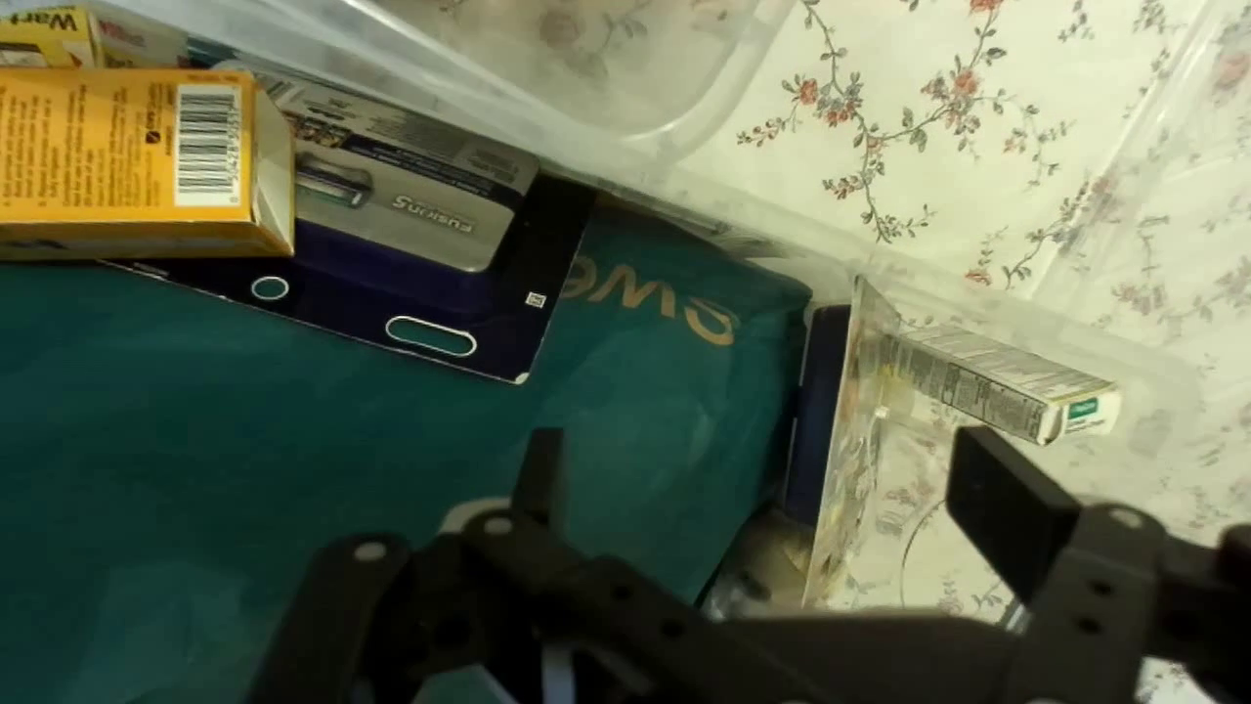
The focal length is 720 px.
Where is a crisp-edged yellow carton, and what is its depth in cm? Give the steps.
Location: (127, 167)
Edge pixels: (148, 68), (148, 258)
Apparent span = 258 - 68 = 190 px
Real span: about 6.0 cm
Distance from the camera = focal length * real span / apparent span = 720 * 6.0 / 190 = 22.7 cm
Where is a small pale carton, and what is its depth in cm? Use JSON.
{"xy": [1006, 381], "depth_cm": 32.7}
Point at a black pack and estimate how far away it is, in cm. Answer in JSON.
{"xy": [469, 302], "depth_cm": 26.9}
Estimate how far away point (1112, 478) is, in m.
0.670
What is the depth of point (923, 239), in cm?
51.4
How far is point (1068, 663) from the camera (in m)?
0.076
